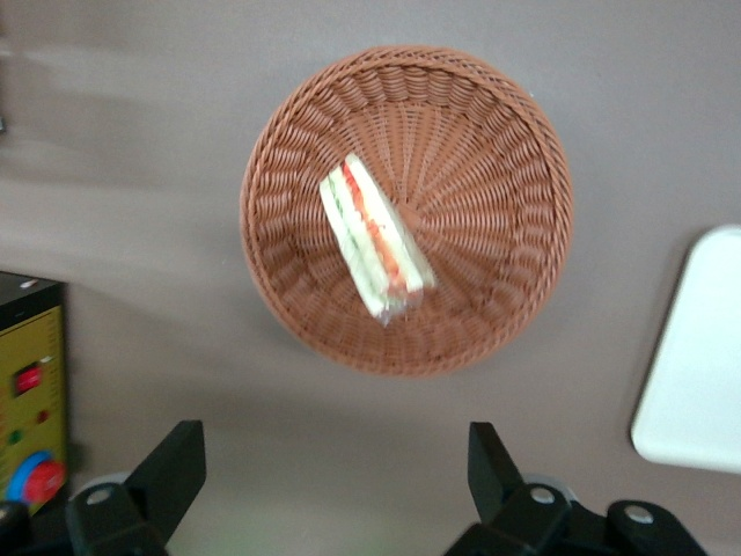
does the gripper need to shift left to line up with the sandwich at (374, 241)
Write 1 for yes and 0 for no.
0
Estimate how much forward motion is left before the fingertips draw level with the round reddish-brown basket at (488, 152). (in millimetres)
~280 mm
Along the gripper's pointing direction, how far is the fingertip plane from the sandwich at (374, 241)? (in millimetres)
~206 mm
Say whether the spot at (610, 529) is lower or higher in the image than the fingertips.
lower
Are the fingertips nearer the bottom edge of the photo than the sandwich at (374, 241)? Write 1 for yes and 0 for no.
1
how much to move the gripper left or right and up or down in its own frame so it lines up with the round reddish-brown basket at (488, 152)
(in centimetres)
right by 12.0 cm, up by 13.1 cm
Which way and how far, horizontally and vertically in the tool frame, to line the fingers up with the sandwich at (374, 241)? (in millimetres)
right by 14 mm, up by 53 mm
